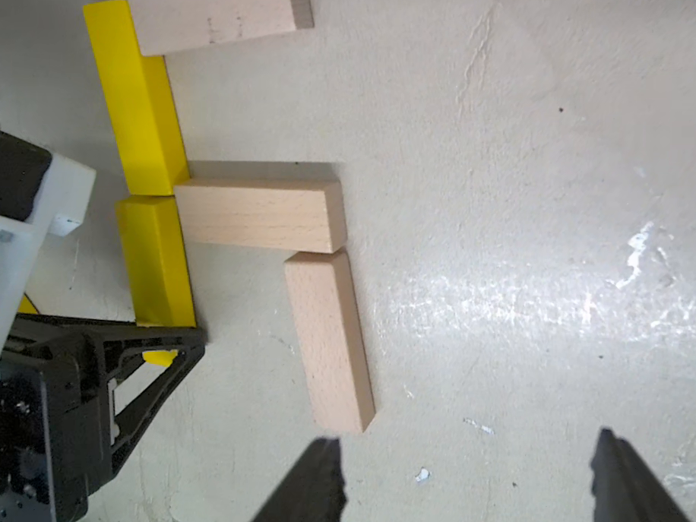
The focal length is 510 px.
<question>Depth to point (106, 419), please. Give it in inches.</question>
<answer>Estimated at 10.2 in.</answer>
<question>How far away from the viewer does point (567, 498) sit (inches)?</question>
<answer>Estimated at 9.8 in.</answer>
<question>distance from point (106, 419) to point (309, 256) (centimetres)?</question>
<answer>Roughly 10.3 cm in a straight line.</answer>
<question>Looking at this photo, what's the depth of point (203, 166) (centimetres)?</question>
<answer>Roughly 29.2 cm.</answer>
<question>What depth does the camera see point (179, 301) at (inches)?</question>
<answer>12.5 in.</answer>
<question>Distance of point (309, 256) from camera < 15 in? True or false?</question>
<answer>true</answer>
